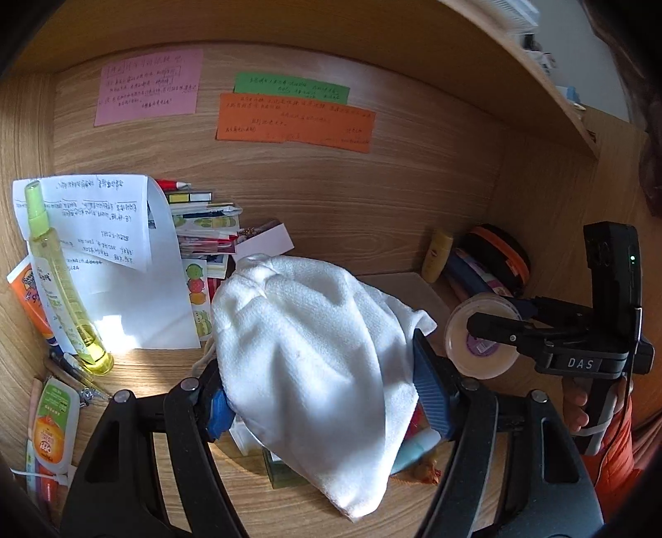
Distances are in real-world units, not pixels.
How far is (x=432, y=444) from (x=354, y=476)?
0.188 metres

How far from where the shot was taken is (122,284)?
7.42 inches

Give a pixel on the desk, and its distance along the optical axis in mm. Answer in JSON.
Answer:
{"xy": [166, 368], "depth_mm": 226}

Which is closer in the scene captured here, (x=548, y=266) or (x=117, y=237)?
(x=117, y=237)

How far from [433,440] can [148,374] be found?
0.313 m

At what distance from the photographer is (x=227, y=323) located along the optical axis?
8.1 centimetres

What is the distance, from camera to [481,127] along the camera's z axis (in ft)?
1.193

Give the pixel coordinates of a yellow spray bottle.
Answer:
[62, 282]

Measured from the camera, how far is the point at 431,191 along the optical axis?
1.360ft

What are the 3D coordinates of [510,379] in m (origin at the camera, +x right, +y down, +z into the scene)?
(0.268, 0.166, 0.281)

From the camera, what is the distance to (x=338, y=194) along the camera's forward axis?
14.33 inches

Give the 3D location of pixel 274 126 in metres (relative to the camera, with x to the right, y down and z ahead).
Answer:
(-0.071, -0.177, 0.280)

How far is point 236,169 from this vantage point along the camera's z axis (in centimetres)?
29.4

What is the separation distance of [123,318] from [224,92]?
0.285 meters

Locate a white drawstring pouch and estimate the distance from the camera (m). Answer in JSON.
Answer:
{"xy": [315, 339], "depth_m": 0.086}

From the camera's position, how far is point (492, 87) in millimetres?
216

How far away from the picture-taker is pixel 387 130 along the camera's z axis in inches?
12.95

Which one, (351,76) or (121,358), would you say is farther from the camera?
(351,76)

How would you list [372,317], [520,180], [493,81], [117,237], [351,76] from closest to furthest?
[372,317]
[117,237]
[493,81]
[351,76]
[520,180]

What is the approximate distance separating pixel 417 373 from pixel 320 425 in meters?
0.045
